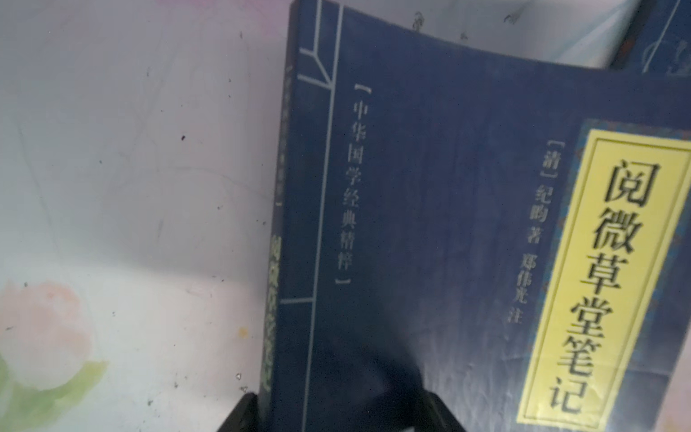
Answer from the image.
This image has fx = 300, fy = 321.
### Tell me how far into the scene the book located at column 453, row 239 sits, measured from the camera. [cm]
9.4 centimeters

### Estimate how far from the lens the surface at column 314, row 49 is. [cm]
7.6 centimeters

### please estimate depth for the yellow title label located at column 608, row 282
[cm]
9.6 centimeters

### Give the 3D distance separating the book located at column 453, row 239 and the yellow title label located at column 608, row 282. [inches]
2.0 inches

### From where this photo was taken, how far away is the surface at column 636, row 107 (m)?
0.091 meters

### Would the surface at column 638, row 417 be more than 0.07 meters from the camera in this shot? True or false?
true

